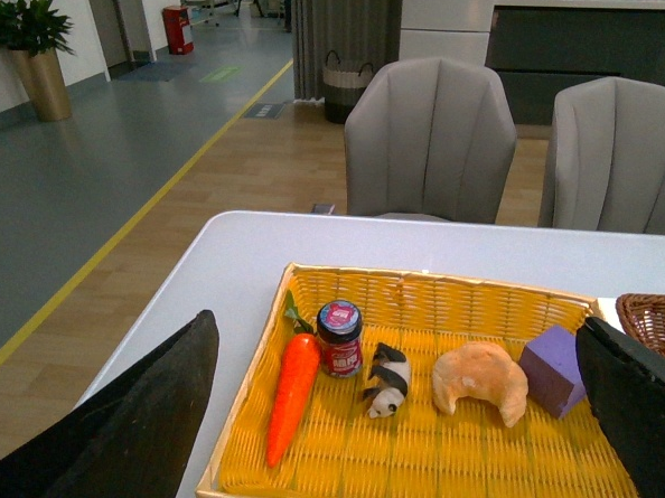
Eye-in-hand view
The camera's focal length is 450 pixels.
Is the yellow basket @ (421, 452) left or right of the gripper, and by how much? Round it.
6cm right.

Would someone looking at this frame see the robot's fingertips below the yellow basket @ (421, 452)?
No.

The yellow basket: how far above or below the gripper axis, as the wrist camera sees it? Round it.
32cm down.

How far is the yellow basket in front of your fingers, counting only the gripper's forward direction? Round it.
18cm.

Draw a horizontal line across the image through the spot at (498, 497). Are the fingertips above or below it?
Above.

